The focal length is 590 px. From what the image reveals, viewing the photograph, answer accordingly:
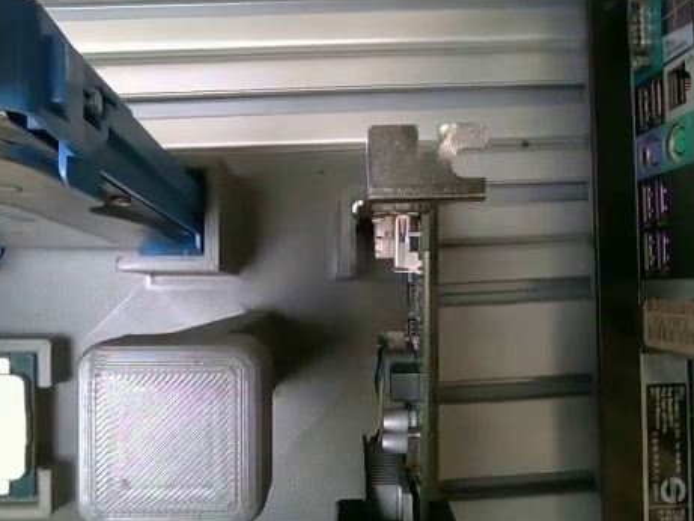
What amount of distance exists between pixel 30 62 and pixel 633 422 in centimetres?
22.2

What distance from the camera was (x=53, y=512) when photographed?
21.5 centimetres

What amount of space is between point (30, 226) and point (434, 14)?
0.171 meters

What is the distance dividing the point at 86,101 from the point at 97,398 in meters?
0.048

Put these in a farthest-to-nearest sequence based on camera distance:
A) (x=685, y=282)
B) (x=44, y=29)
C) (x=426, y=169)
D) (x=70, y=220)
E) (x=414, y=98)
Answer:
(x=414, y=98) > (x=685, y=282) > (x=70, y=220) > (x=426, y=169) > (x=44, y=29)

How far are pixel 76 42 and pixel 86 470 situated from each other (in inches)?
8.07

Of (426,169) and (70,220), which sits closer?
(426,169)

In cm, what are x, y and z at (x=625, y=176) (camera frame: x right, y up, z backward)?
(10.4, 3.1, -22.2)

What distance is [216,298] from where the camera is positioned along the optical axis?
228 millimetres

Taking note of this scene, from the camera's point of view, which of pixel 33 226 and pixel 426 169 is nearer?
pixel 426 169

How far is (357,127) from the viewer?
0.240 meters

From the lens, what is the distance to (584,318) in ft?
0.783

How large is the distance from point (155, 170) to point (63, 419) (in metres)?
0.129

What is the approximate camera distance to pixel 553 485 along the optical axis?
0.234 meters

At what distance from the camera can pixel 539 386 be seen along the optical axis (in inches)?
9.32

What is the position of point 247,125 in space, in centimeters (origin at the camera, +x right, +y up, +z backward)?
(-3.9, 5.3, -23.8)

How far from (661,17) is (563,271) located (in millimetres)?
96

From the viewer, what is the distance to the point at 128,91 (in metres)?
0.238

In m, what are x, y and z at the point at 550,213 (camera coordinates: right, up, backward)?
(0.082, 0.019, -0.241)

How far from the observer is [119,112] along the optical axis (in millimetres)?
118

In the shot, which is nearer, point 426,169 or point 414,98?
point 426,169

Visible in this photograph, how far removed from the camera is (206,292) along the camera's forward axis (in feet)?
0.749

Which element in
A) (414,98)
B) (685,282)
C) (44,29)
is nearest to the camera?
(44,29)
